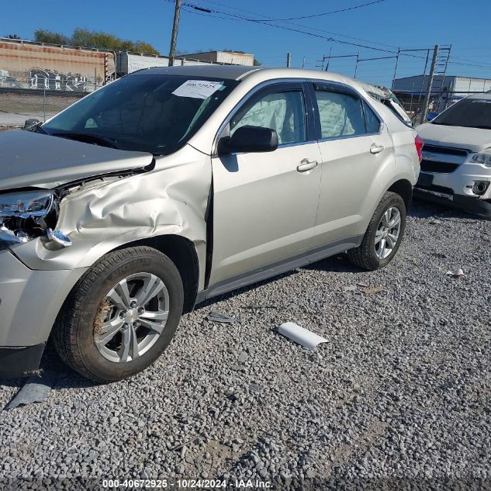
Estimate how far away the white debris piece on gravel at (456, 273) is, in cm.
534.4
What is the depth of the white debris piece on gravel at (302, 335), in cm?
379.9
